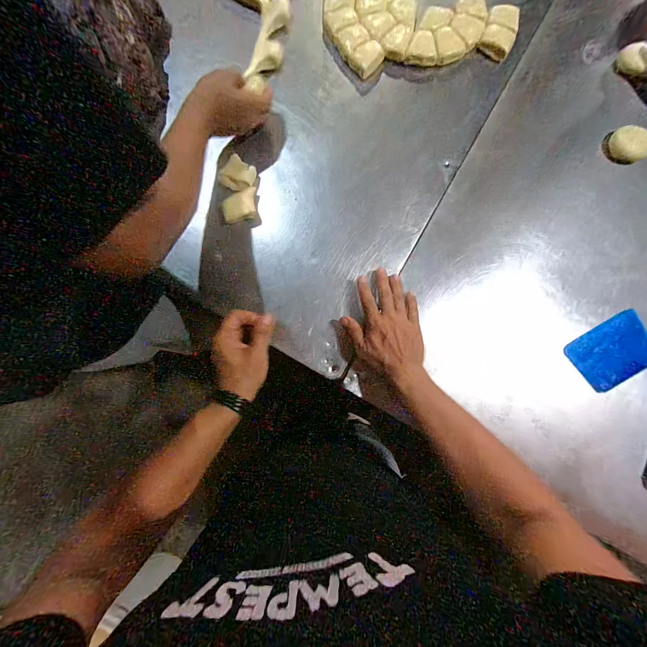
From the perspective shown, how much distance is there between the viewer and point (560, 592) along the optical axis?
25.8 centimetres

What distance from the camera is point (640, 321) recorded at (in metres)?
0.486

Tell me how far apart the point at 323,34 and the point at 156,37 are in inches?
11.66

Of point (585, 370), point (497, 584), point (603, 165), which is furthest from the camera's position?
point (603, 165)

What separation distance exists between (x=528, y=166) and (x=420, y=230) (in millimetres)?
222

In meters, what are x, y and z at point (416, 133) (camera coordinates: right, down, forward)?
(0.163, -0.333, 0.530)

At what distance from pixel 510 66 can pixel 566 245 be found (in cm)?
34.9

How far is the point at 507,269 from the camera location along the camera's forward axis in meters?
0.492

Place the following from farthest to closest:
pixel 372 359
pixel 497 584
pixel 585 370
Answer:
pixel 585 370 > pixel 372 359 > pixel 497 584

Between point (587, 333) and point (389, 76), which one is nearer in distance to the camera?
point (587, 333)

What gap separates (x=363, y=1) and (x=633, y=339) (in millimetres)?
738

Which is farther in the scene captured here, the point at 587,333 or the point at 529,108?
the point at 529,108

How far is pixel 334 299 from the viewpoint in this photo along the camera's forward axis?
0.493 meters

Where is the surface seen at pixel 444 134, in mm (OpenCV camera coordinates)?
(212, -333, 533)

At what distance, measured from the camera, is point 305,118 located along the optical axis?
537mm

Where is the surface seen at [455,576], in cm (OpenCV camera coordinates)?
(13.6, 26.0, 31.2)

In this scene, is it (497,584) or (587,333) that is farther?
(587,333)

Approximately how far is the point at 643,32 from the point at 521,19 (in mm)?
215

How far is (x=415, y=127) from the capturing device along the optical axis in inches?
20.90

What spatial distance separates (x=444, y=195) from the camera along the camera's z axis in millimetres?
517

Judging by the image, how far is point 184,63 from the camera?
0.650 m

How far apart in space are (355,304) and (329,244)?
111 mm

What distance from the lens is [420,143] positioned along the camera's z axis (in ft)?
1.733
